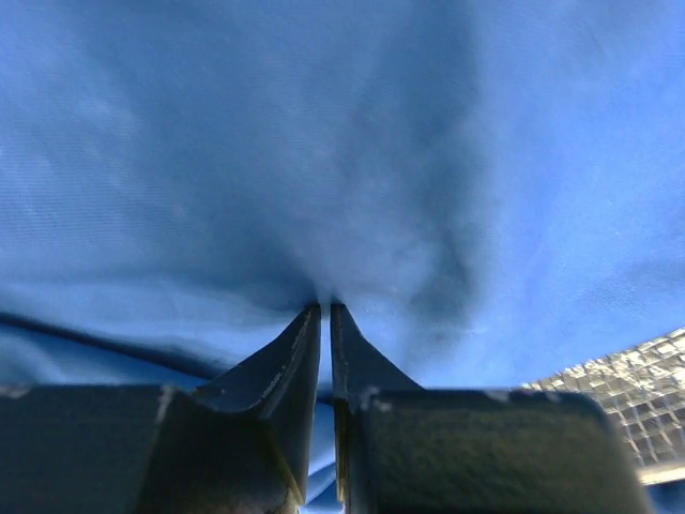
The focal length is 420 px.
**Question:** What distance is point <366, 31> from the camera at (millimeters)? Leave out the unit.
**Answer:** 78

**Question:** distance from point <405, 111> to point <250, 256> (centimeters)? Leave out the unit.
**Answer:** 5.7

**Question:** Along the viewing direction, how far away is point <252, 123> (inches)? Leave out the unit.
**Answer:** 3.6

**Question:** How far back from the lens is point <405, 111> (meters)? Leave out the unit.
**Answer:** 0.091

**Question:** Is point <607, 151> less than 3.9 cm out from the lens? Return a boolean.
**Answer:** False

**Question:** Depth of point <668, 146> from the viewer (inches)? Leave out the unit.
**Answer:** 3.6

